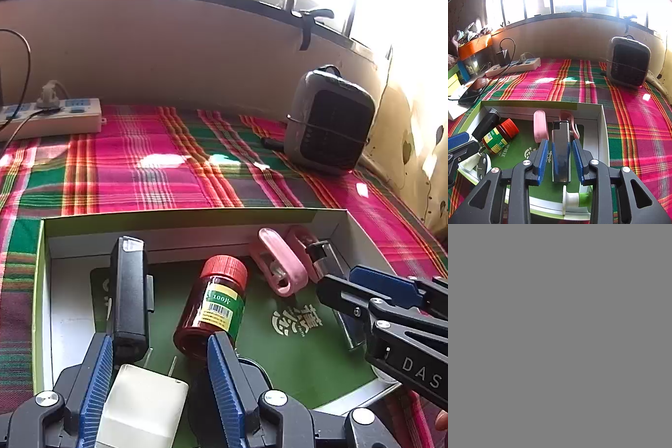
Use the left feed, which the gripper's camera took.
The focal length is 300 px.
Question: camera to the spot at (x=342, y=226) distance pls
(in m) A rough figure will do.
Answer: About 0.26 meters from the camera.

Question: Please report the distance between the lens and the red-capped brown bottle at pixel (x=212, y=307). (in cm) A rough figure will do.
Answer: Somewhere near 14 centimeters.

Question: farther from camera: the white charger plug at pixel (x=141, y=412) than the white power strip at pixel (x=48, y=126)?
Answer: No.

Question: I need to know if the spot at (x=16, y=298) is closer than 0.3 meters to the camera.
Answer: Yes.

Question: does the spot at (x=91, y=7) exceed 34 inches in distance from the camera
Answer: No.

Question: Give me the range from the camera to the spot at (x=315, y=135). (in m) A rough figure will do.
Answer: 0.37 meters from the camera.

